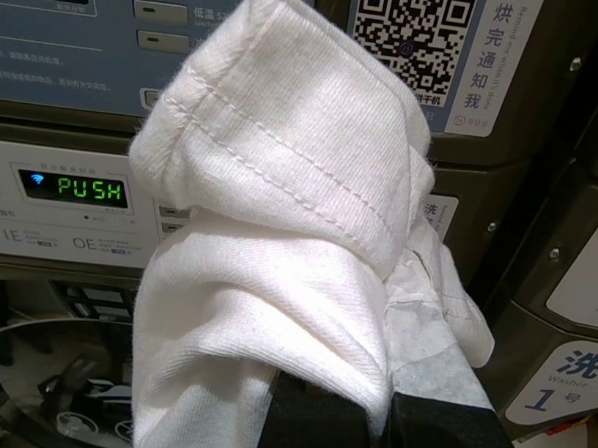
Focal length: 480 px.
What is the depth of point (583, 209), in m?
0.34
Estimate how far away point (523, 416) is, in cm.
50.3
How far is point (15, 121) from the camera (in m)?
0.29
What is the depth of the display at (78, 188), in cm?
32.0
